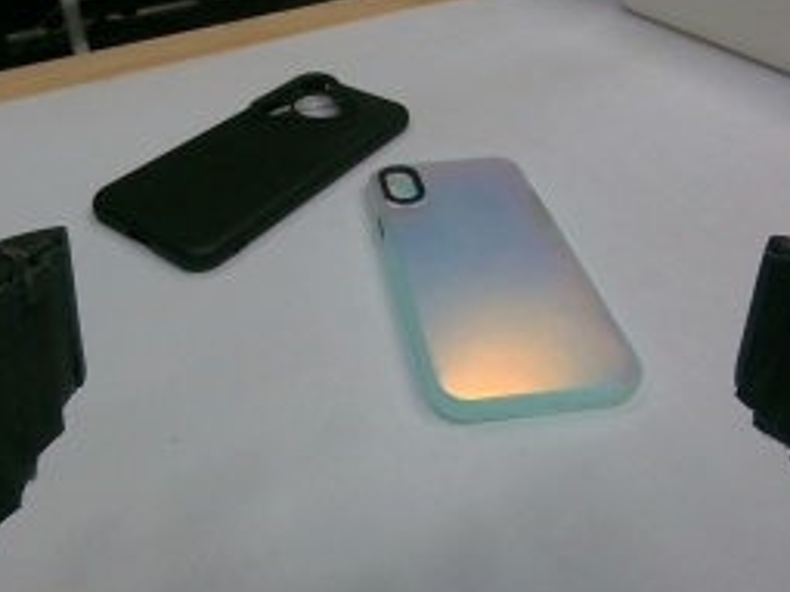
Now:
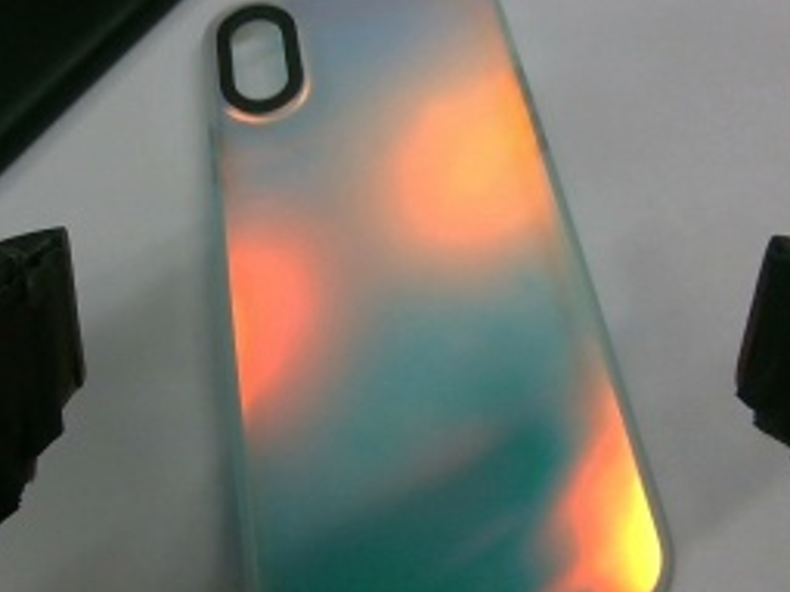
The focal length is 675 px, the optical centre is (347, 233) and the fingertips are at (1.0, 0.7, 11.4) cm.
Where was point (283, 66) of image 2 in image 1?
[414, 188]
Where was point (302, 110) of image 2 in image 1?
[425, 204]
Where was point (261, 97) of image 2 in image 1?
[405, 197]
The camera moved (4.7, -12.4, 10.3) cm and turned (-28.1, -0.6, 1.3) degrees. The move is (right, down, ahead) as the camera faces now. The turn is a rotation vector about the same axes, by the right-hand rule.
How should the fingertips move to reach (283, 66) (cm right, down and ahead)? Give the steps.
Same point in image 1: (414, 188)
Lens distortion: small
Corrected for the turn = (414, 188) rotated by (28.1, 0.6, -1.3) degrees = (428, -190)
Parallax in y = -190 - 66 = -256 px
Pixels from centre = -190 - 233 = -423 px
Depth = (focal length * move down - pixels from centre * move ahead) / parallax = (675 * (-12.4) - (-423) * 10.3) / (-256) = (-8370 - (-4356.9)) / (-256) = -4013.1 / (-256) = 15.7 cm
Right of the camera = (x - centre x) * depth / focal length = (283 - 347) * 15.7 / 675 = -1.5 cm
Down from the camera = (y - centre y) * depth / focal length = (66 - 233) * 15.7 / 675 = -3.9 cm
Offset = (right, down, depth) - fingertips = (-1.5, -3.9, 15.7) - (1.0, 0.7, 11.4) = (-2.5, -4.6, 4.3) cm
Would the fingertips close on that exact spot? no
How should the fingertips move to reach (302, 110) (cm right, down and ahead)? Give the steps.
Same point in image 1: (425, 204)
Lens distortion: small
Corrected for the turn = (425, 204) rotated by (28.1, 0.6, -1.3) degrees = (440, -168)
Parallax in y = -168 - 110 = -278 px
Pixels from centre = -168 - 233 = -401 px
Depth = (focal length * move down - pixels from centre * move ahead) / parallax = (675 * (-12.4) - (-401) * 10.3) / (-278) = (-8370 - (-4130.3)) / (-278) = -4239.7 / (-278) = 15.3 cm
Right of the camera = (x - centre x) * depth / focal length = (302 - 347) * 15.3 / 675 = -1.0 cm
Down from the camera = (y - centre y) * depth / focal length = (110 - 233) * 15.3 / 675 = -2.8 cm
Offset = (right, down, depth) - fingertips = (-1.0, -2.8, 15.3) - (1.0, 0.7, 11.4) = (-2.0, -3.5, 3.9) cm
Would the fingertips close on that exact spot? no
